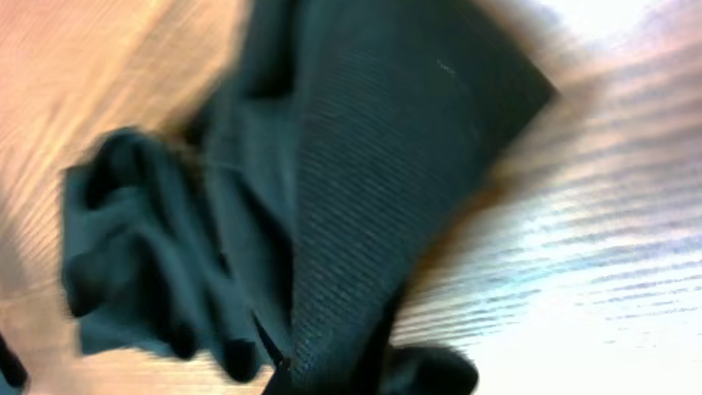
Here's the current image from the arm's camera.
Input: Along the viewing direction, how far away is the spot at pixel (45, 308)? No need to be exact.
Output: ~463 millimeters
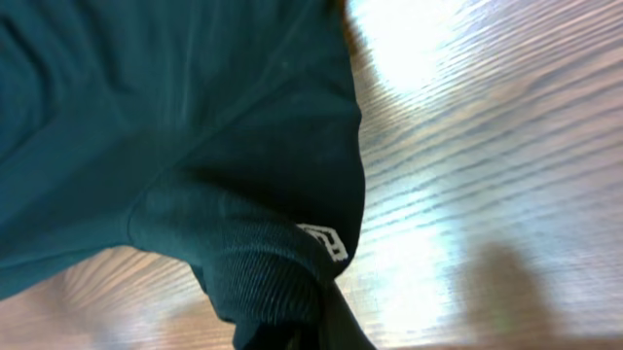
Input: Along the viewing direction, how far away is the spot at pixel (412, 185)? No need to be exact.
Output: ~224 millimeters
